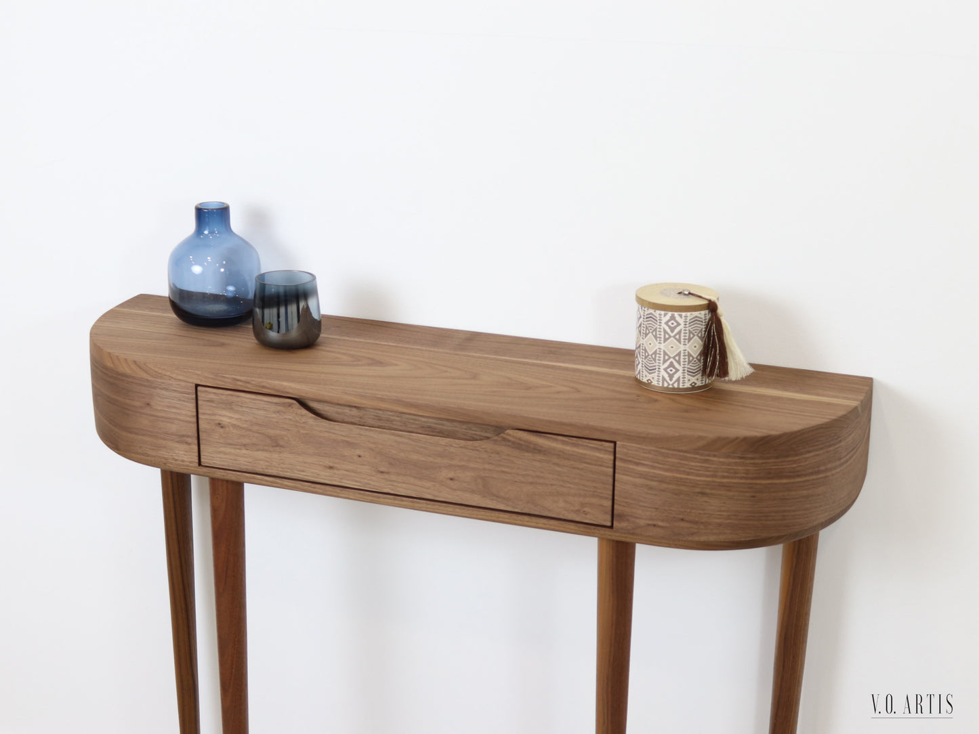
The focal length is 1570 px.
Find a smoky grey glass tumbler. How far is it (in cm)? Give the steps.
Location: (286, 309)
Endpoints: (284, 270), (288, 349)
Apparent size = √((288 − 284)² + (349 − 270)²) = 79 px
True size ≈ 10.0 cm
Distance from the camera = focal length × true size ÷ apparent size = 1570 × 10.0 ÷ 79 = 198.7 cm
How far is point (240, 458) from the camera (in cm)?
197.0
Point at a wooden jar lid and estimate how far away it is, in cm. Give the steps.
Location: (673, 296)
Endpoints: (635, 296), (717, 296)
Apparent size = 717 − 635 = 82 px
True size ≈ 9.8 cm
Distance from the camera = focal length × true size ÷ apparent size = 1570 × 9.8 ÷ 82 = 187.6 cm
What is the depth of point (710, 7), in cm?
189.3
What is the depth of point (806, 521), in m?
1.825
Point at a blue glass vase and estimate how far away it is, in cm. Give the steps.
Location: (213, 271)
Endpoints: (211, 325), (215, 202)
Apparent size = √((215 − 211)² + (325 − 202)²) = 123 px
True size ≈ 16.3 cm
Distance from the camera = focal length × true size ÷ apparent size = 1570 × 16.3 ÷ 123 = 208.1 cm
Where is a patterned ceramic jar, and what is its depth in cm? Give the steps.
Location: (671, 336)
Endpoints: (670, 391), (673, 283)
Apparent size = √((673 − 670)² + (391 − 283)²) = 108 px
True size ≈ 12.9 cm
Distance from the camera = focal length × true size ÷ apparent size = 1570 × 12.9 ÷ 108 = 187.5 cm
